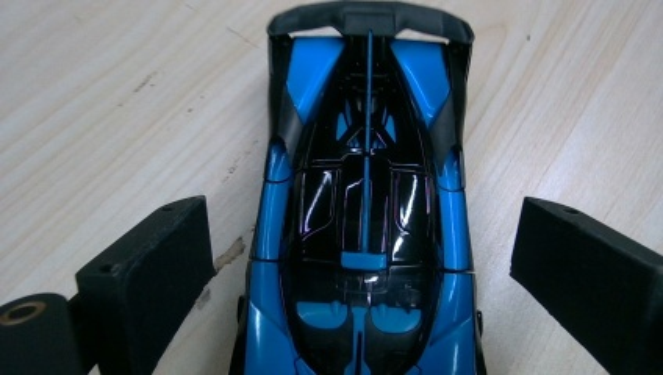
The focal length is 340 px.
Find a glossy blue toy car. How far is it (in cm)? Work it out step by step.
Position in the image: (357, 307)
Endpoints: (263, 187), (463, 187)
Apparent size = 463 - 263 = 200 px
True size ≈ 6.1 cm
Distance = focal length · true size / apparent size = 340 · 6.1 / 200 = 10.4 cm
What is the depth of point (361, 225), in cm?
10.0
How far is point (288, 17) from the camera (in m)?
0.095
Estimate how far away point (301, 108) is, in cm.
10.6
